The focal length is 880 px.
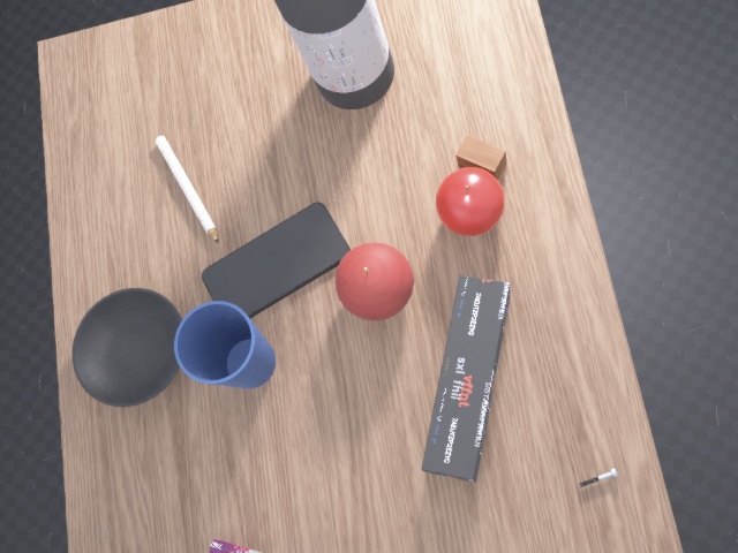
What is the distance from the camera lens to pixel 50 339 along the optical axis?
1.939 meters

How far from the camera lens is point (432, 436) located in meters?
0.812

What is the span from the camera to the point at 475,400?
0.814 metres

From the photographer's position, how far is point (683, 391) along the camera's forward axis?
1669 millimetres

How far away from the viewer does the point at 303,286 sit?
91.4 cm

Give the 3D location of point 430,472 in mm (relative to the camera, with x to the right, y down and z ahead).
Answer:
(58, 185, 831)

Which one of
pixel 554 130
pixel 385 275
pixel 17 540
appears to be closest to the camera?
pixel 385 275

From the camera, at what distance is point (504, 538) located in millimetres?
813

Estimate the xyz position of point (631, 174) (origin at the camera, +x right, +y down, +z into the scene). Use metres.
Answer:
(0.534, -0.208, 1.801)

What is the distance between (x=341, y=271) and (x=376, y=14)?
0.252m

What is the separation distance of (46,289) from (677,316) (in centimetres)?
134.2

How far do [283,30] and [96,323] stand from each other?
1.268 ft

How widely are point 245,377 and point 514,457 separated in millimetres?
264

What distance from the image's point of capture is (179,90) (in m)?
1.008

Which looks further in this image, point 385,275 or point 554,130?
point 554,130

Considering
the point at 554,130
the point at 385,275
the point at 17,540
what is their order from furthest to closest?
the point at 17,540, the point at 554,130, the point at 385,275

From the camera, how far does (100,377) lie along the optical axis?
0.919 m

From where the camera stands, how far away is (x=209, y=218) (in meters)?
0.948

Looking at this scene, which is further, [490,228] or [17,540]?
[17,540]

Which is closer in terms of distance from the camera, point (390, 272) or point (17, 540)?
point (390, 272)

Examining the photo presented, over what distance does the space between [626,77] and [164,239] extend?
123.9cm

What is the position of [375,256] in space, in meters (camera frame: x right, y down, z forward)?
(0.006, -0.019, 0.838)

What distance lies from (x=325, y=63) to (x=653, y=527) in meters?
0.531
